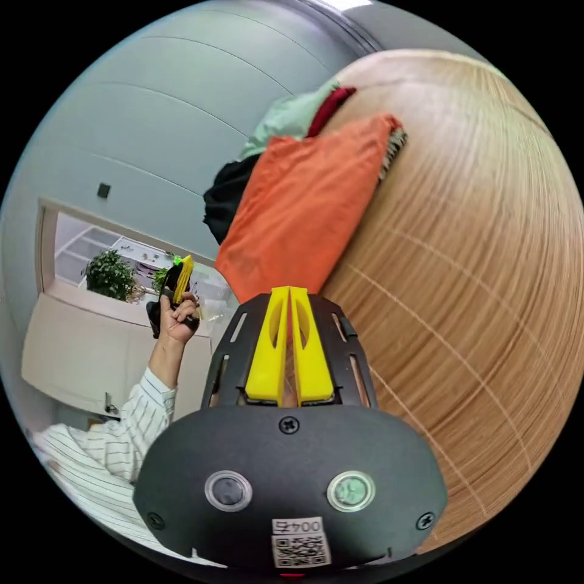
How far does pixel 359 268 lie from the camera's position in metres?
0.175

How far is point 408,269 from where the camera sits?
0.137 metres

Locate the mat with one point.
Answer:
(462,304)

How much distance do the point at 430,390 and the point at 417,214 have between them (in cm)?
16.8

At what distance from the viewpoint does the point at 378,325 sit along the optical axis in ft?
0.480

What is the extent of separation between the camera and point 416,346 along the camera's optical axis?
0.117 m

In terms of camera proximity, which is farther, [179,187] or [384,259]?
[179,187]

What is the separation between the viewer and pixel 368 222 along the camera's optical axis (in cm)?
17.8

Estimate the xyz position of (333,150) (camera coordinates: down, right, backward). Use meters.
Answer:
(-0.242, 0.068, -0.217)

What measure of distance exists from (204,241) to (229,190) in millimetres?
900

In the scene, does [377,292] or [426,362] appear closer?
[426,362]

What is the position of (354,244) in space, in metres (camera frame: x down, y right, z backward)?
(-0.060, 0.072, -0.186)

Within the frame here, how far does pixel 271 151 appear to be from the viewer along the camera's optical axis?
0.913ft

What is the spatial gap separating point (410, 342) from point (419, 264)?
0.233ft

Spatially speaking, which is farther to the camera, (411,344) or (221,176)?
(221,176)

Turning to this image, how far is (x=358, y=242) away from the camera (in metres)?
0.182

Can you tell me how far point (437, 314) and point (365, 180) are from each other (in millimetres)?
166

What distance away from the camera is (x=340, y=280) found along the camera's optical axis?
187 mm
